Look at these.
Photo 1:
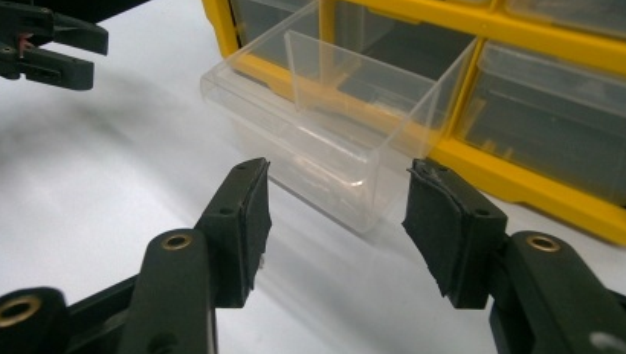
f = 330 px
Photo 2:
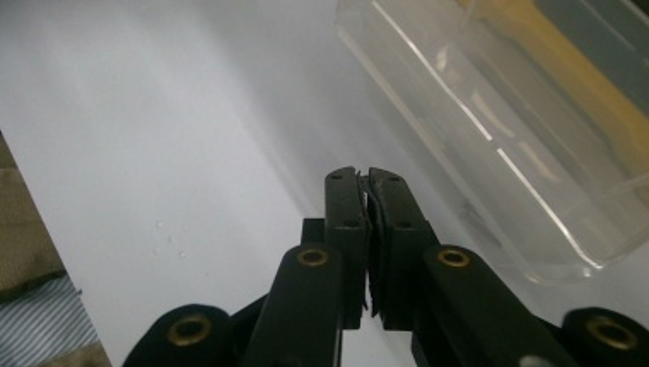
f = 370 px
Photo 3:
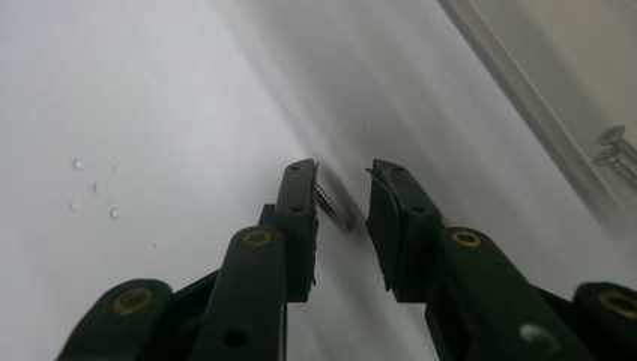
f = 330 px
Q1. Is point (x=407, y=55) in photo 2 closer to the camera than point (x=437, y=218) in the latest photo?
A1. No.

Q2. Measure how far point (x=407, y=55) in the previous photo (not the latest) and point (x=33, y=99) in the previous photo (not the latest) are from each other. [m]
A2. Approximately 0.234 metres.

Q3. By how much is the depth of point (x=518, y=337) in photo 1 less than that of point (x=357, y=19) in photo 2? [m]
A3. 0.175 metres.

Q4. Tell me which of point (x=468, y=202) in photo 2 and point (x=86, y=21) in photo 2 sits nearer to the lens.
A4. Point (x=468, y=202) in photo 2.

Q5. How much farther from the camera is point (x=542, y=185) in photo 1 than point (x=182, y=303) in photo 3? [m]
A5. 0.159 metres.

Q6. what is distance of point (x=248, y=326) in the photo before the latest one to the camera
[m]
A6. Approximately 0.066 metres.

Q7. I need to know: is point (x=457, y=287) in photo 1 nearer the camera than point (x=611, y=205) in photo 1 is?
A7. Yes.

